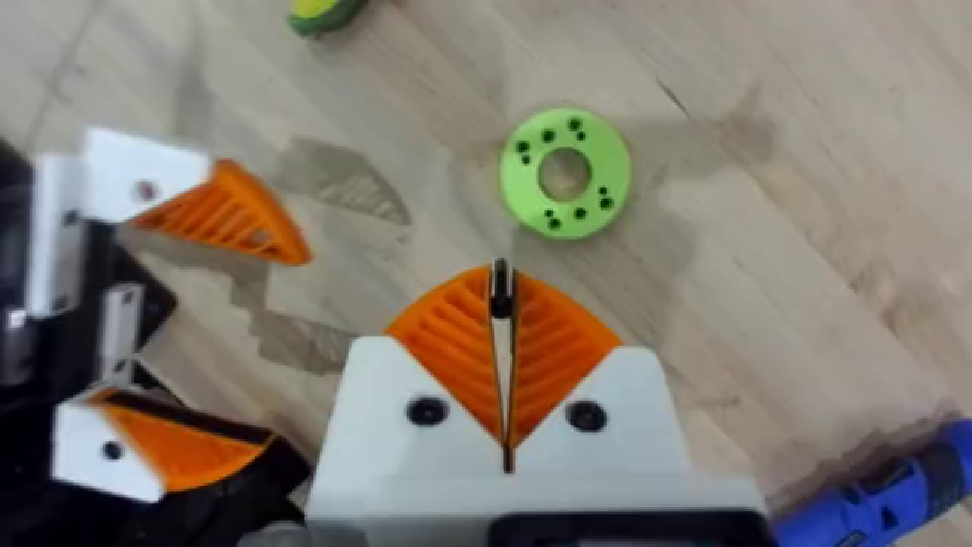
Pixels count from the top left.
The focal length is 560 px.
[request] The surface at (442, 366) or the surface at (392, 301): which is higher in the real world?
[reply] The surface at (442, 366)
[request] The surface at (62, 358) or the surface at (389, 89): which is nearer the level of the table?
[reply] The surface at (389, 89)
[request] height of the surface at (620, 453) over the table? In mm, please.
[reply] 328 millimeters
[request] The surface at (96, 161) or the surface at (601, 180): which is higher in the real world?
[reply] The surface at (96, 161)
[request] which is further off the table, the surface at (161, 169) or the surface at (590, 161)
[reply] The surface at (161, 169)
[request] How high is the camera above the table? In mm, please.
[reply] 408 millimeters
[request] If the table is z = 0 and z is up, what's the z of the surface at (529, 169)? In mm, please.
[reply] 18 millimeters
